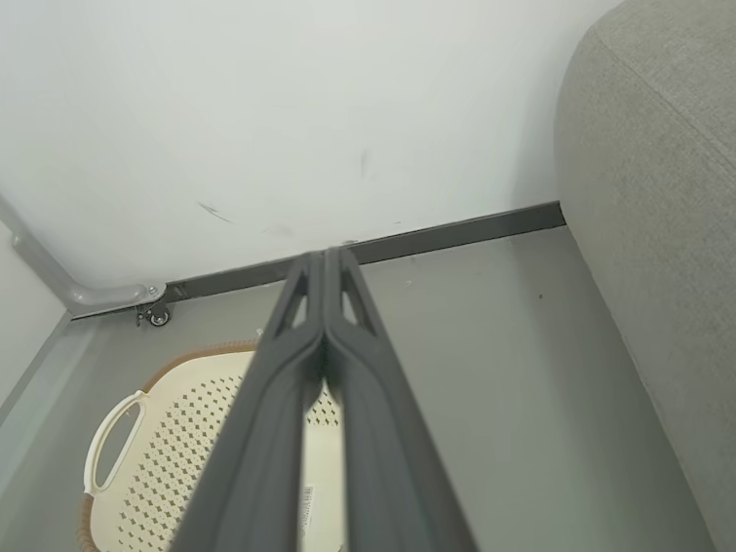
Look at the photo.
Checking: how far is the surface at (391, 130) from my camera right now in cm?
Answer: 62.5 cm
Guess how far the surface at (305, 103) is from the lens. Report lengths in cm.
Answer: 59.9 cm
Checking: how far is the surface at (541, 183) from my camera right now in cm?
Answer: 68.1 cm
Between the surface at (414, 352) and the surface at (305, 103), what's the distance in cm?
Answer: 35.0 cm
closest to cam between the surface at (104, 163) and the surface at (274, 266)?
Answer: the surface at (104, 163)
